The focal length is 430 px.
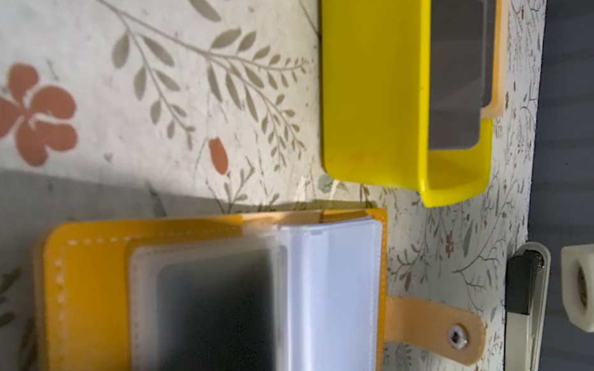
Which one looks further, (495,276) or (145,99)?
(495,276)

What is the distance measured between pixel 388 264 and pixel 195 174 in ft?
0.443

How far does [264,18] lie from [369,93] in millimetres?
39

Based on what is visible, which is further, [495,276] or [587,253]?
[495,276]

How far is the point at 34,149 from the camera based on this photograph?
79 mm

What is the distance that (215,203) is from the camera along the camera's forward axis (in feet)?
0.385

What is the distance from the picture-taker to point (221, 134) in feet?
0.395

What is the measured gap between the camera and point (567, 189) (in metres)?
0.635

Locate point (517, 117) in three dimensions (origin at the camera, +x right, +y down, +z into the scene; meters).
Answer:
(0.241, -0.066, 0.503)

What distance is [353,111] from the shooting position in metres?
0.151

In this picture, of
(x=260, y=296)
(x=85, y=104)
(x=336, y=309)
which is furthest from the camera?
(x=336, y=309)

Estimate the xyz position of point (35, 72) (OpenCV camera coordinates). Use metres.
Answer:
(-0.048, -0.019, 0.080)

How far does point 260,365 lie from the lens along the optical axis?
111mm

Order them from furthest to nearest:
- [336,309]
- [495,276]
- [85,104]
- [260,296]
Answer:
1. [495,276]
2. [336,309]
3. [260,296]
4. [85,104]

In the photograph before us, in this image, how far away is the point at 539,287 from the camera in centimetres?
49.1

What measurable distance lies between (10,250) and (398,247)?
0.613 feet

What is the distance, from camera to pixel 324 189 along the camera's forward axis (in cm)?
16.6

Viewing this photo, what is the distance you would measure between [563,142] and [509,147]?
0.792ft

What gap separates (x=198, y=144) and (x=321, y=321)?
67mm

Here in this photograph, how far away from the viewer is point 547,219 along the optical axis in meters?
0.645

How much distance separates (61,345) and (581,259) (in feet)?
0.600

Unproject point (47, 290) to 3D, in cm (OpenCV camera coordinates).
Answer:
(-4.0, 1.6, 6.4)
